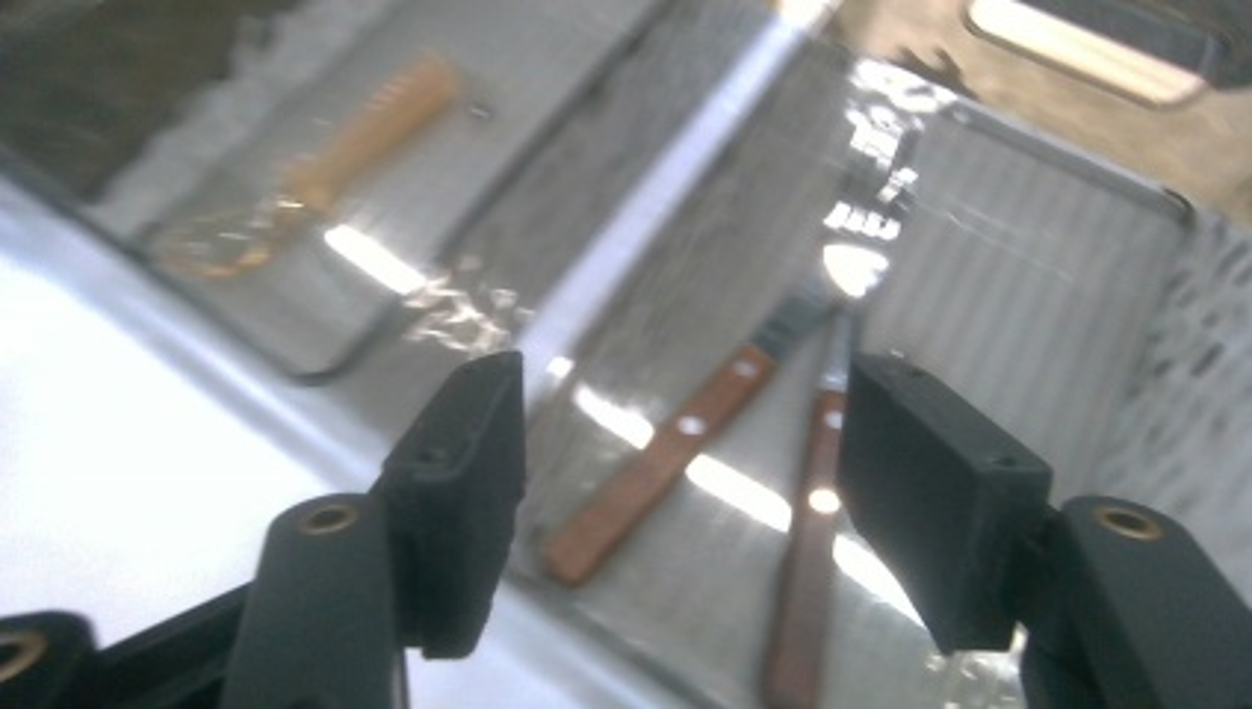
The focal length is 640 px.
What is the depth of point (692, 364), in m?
0.229
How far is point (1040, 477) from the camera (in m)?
0.067
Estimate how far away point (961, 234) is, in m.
0.249
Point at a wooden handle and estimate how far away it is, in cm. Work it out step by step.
Position in the image: (592, 533)
Opposite edges: (553, 574), (768, 359)
Apparent span = sqrt((768 - 553)^2 + (574 - 359)^2) = 304 px
True span: about 10.3 cm
Distance = focal length * true span / apparent span = 640 * 10.3 / 304 = 21.7 cm
